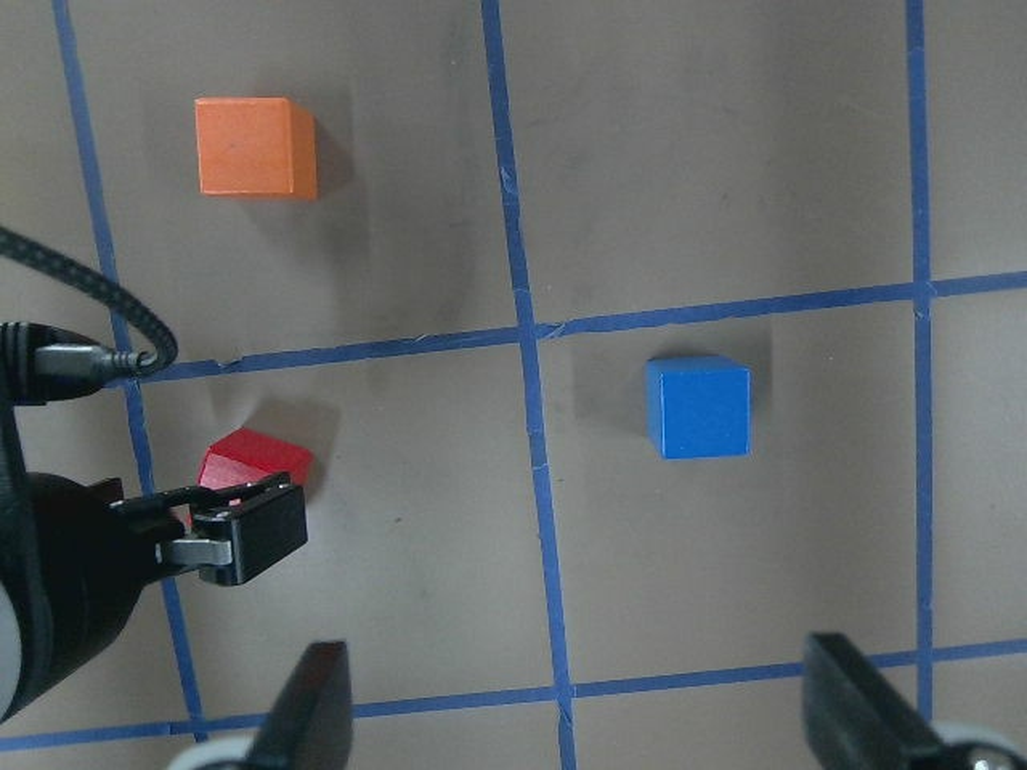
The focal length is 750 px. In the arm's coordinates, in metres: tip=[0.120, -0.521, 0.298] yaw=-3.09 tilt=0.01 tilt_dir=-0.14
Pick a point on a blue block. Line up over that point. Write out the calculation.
Blue block: pixel (697, 397)
Going straight down, the gripper lands at: (542, 425)
Error right in the picture ~ 0.083 m
Error up in the picture ~ 0.023 m
Picture right, in the arm's axes = (cos(yaw), sin(yaw)) = (cos(-3.09), sin(-3.09)) = (-0.999, -0.052)
Picture up, in the arm's axes = (-sin(yaw), cos(yaw)) = (0.052, -0.999)
Move = error right * picture right + error up * picture up = 0.083 * (-0.999, -0.052) + 0.023 * (0.052, -0.999) = (-0.082, -0.027) m
New position = tip + move = (0.120, -0.521) + (-0.082, -0.027) = (0.038, -0.548) m
Length of the move = sqrt((-0.082)**2 + (-0.027)**2) = 0.086 m
Lined up before moving (within 0.02 m)? 0.086 >= 0.02, so no
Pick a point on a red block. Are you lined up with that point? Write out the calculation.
Red block: pixel (244, 456)
Going straight down, the gripper lands at: (542, 425)
Error right in the picture ~ -0.170 m
Error up in the picture ~ -0.008 m
Picture right, in the arm's axes = (cos(yaw), sin(yaw)) = (cos(-3.09), sin(-3.09)) = (-0.999, -0.052)
Picture up, in the arm's axes = (-sin(yaw), cos(yaw)) = (0.052, -0.999)
Move = error right * picture right + error up * picture up = -0.170 * (-0.999, -0.052) + (-0.008) * (0.052, -0.999) = (0.169, 0.017) m
New position = tip + move = (0.120, -0.521) + (0.169, 0.017) = (0.289, -0.504) m
Length of the move = sqrt(0.169**2 + 0.017**2) = 0.170 m
Lined up (within 0.02 m)? 0.170 >= 0.02, so no
